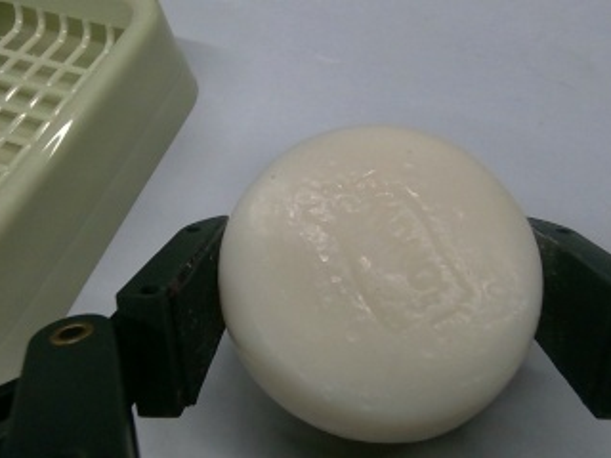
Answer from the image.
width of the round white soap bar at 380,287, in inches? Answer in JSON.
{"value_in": 2.3}
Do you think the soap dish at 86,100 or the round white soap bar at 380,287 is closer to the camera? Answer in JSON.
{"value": "round white soap bar"}
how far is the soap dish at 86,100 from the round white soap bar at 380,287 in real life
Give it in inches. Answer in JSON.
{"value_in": 3.5}
